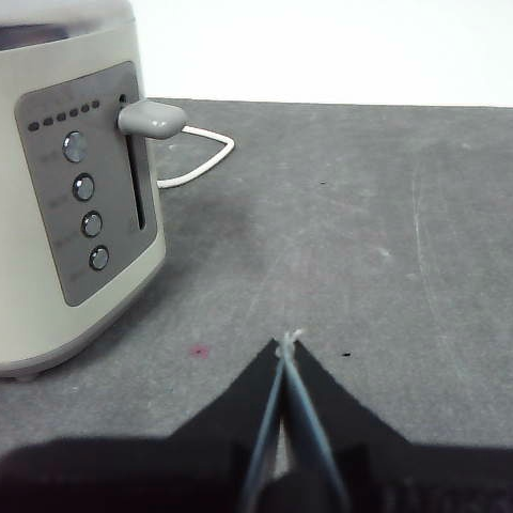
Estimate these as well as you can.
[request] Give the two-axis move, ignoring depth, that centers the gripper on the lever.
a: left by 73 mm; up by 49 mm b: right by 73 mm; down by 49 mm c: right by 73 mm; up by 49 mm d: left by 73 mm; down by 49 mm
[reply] a
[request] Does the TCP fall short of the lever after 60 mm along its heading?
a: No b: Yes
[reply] b
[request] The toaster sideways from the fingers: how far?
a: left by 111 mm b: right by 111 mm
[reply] a
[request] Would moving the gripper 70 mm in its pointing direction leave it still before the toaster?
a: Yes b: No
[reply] a
